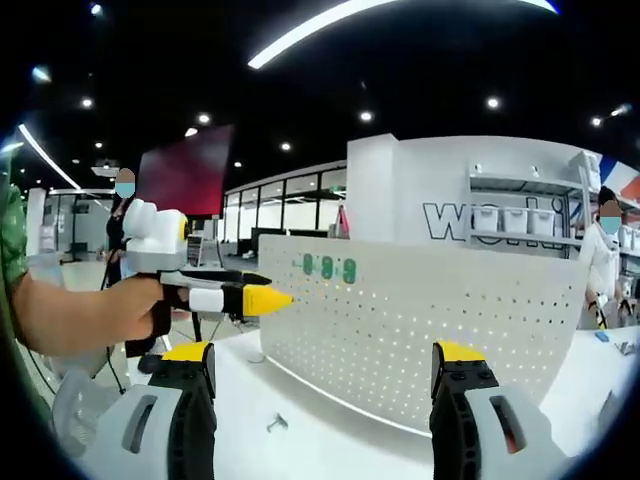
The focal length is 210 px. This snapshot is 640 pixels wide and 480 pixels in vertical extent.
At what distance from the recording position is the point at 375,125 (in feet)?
9.090

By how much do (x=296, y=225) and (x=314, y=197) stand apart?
742 mm

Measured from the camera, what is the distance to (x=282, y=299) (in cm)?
19.8

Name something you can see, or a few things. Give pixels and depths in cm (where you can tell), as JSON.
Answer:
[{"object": "smooth white worktop", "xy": [330, 440]}, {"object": "small bent metal hook", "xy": [277, 422], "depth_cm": 31.4}]

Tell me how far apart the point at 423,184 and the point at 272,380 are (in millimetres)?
2753

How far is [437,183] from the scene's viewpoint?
7.755 feet

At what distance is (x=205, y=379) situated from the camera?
0.235ft

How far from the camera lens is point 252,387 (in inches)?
16.53

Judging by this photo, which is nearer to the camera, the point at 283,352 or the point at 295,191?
the point at 283,352

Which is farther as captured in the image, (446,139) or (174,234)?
(446,139)

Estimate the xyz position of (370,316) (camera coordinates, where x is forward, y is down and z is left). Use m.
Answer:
(0.350, 0.121, -0.082)

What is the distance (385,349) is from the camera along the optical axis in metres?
0.330

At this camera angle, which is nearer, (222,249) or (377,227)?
(377,227)

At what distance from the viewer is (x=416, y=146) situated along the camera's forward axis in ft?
8.229

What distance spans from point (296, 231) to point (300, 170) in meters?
1.398

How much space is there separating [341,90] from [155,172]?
254.8cm

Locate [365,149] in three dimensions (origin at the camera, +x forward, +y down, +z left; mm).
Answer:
(2732, -1392, -598)

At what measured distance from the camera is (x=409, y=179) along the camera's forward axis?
2605 millimetres
